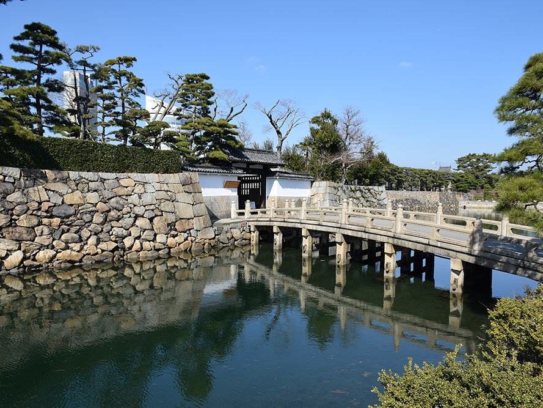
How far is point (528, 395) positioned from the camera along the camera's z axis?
141 inches

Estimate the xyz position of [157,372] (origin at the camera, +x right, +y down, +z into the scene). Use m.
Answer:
(-2.54, 3.74, 7.77)

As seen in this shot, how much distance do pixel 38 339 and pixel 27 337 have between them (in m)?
0.33

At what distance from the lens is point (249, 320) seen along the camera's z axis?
10963 mm

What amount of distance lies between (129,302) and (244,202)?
15660 millimetres

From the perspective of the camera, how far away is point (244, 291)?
13.9m

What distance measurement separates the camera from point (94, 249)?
17139 millimetres

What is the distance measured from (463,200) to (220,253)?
48920 mm

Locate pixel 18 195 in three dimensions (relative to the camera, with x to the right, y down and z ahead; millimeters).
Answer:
(-11187, -379, 15628)

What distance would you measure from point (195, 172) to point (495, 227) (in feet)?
95.0

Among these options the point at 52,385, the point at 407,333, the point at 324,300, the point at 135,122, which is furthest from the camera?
the point at 135,122

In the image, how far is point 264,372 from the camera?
25.3ft

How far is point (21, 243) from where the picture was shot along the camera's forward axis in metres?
15.4

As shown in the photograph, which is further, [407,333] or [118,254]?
[118,254]

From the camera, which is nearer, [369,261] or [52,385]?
[52,385]

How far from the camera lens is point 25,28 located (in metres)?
17.4

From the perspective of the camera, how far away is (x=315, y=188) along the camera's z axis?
29.7 m

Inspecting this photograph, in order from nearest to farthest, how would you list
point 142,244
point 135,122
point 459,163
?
point 142,244 < point 135,122 < point 459,163

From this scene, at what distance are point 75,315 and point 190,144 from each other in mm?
16103

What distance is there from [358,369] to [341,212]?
961 cm

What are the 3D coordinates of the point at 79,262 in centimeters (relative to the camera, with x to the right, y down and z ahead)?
(-911, 276, 1670)

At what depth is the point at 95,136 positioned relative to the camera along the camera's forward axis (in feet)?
82.9

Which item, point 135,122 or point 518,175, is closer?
point 518,175
